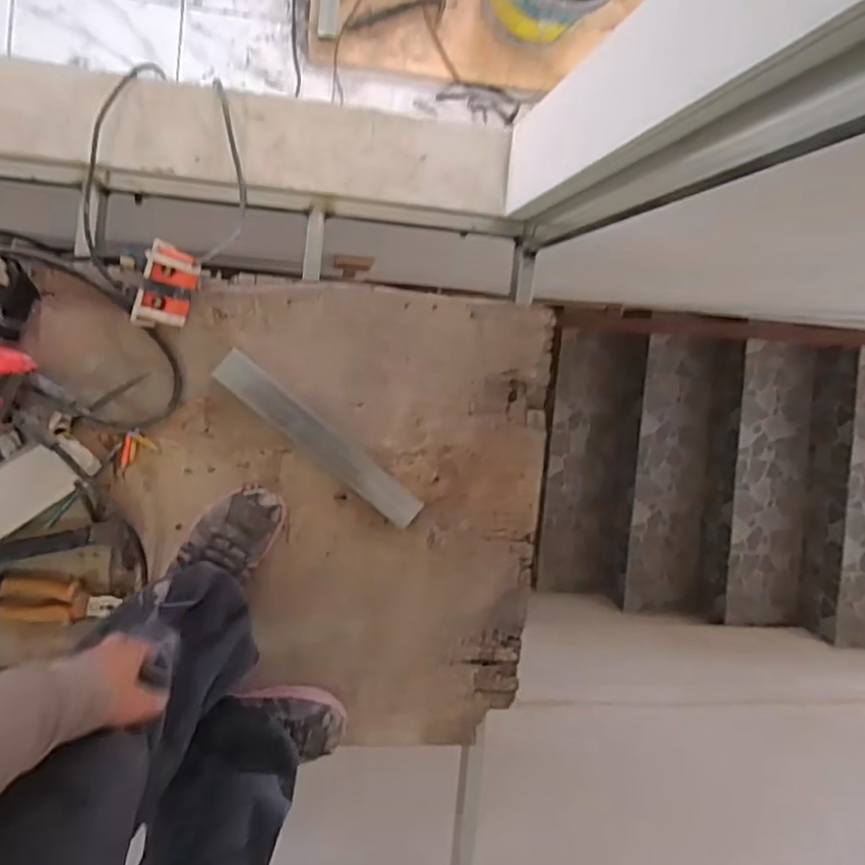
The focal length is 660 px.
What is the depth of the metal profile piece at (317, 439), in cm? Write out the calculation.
Edges: (221, 361), (415, 519)
Physical span: about 36.8 cm
Span in pixels = sqrt((415 - 221)^2 + (519 - 361)^2) = 250 px
Depth = focal length * physical span / span in pixels = 660 * 36.8 / 250 = 97.2 cm
